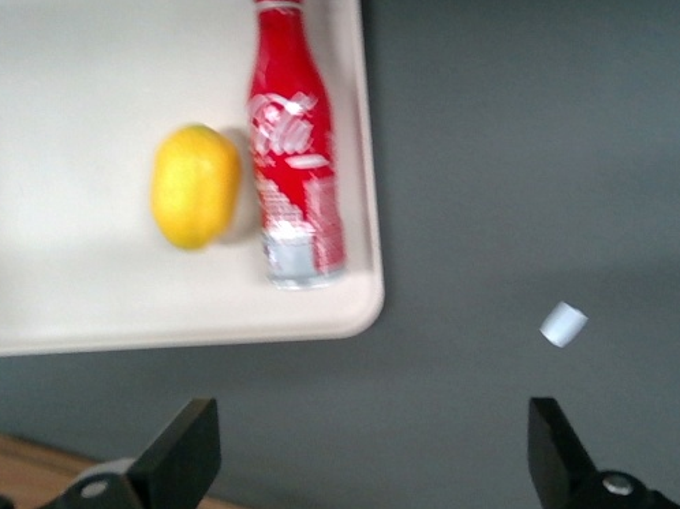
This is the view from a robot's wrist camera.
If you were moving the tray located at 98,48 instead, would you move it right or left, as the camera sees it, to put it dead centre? right
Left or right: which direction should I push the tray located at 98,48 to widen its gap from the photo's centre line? left
